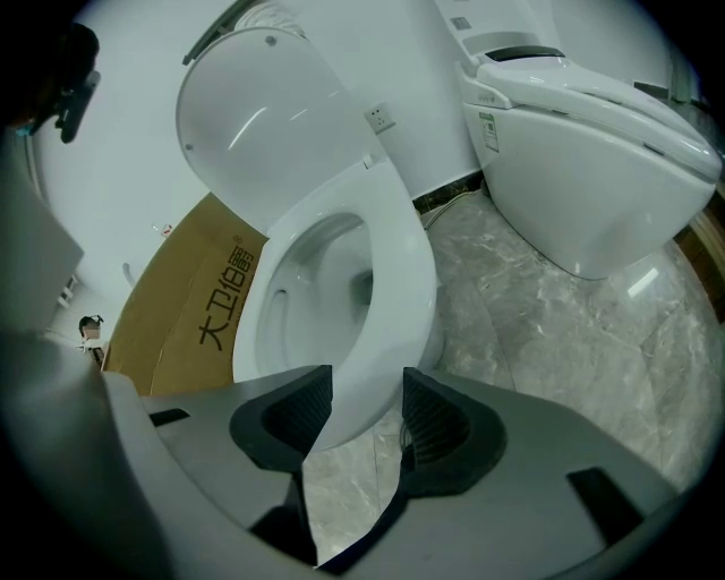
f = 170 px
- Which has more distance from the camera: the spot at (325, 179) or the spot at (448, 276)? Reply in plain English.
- That's the spot at (448, 276).
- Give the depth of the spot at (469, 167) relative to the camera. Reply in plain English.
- Roughly 0.555 m from the viewpoint.
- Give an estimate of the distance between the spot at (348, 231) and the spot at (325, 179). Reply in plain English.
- Just about 0.122 m.
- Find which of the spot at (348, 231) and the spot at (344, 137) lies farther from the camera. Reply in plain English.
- That would be the spot at (348, 231).
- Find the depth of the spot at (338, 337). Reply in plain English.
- 0.366 m or so.
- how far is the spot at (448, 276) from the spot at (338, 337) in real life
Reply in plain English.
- About 0.400 m apart.
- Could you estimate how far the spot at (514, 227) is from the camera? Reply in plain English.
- 0.455 m from the camera.
